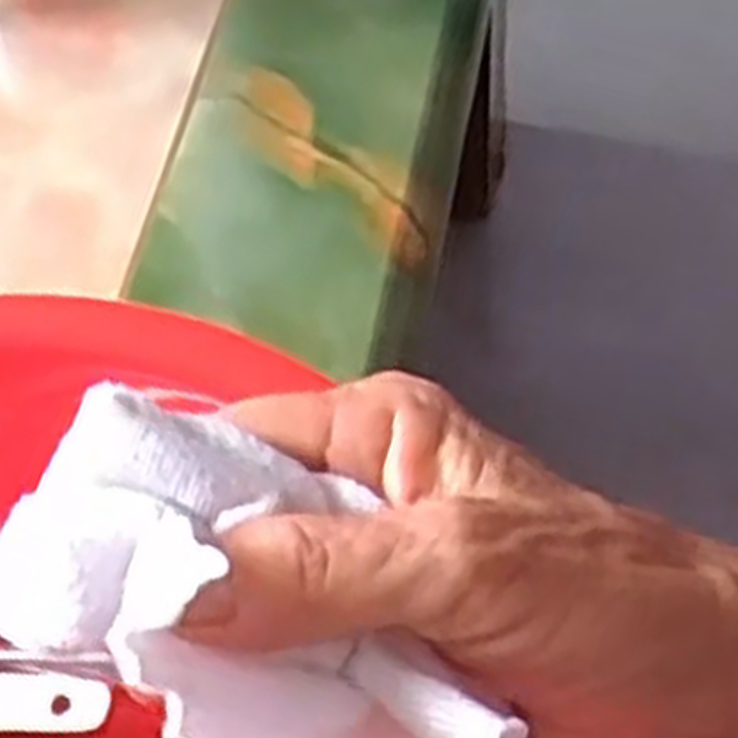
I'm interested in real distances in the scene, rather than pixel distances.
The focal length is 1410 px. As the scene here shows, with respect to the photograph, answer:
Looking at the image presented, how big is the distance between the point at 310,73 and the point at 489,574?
0.327 metres

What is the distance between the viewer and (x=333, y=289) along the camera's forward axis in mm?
485

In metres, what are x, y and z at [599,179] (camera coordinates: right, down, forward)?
(0.193, -0.159, 1.182)

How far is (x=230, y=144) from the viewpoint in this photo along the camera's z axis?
0.520 m

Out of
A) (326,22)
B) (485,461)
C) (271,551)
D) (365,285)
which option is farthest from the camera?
(326,22)

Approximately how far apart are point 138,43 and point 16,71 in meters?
0.050

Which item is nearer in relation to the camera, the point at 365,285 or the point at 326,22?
the point at 365,285

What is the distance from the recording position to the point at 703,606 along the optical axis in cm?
27.4

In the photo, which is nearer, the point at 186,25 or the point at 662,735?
the point at 662,735

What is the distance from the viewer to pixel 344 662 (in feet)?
0.864

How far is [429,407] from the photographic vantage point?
0.286 m

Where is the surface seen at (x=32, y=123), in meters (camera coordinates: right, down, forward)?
(-0.130, -0.095, 0.538)

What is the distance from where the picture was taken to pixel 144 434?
26.5cm

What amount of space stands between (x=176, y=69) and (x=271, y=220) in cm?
8.3

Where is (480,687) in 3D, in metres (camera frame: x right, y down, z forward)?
(0.021, 0.059, 0.270)

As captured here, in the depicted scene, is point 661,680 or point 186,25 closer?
point 661,680

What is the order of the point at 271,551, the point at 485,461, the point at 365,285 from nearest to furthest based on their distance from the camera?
the point at 271,551 → the point at 485,461 → the point at 365,285

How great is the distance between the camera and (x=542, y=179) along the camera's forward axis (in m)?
1.180

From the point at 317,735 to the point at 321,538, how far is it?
35 millimetres

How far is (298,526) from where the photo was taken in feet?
0.842

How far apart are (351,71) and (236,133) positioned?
53 millimetres

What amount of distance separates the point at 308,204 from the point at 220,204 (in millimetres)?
32

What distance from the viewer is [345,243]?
499 mm
